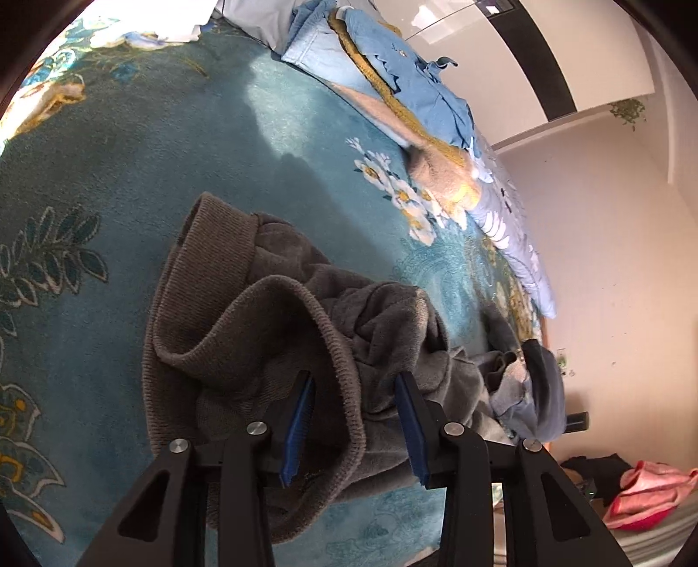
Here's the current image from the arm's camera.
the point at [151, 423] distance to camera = 9.6 centimeters.
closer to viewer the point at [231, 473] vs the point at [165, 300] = The point at [231, 473].
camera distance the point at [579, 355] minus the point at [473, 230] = 106.0 centimeters.
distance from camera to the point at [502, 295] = 60.1 centimeters.
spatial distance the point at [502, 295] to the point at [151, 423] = 69.8 centimeters.
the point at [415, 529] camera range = 22.3 centimeters.
